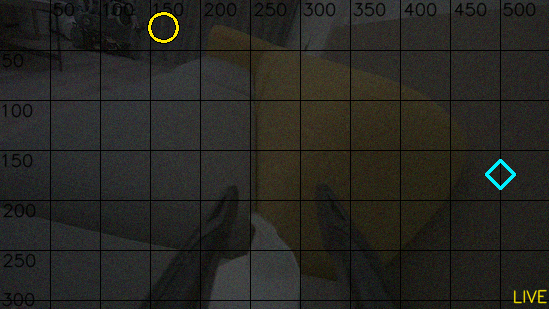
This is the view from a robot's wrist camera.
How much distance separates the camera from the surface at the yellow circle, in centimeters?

306.7 cm.

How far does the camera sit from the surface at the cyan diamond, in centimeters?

35.9 cm.

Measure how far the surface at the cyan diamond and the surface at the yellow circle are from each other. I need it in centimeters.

372.8 cm.

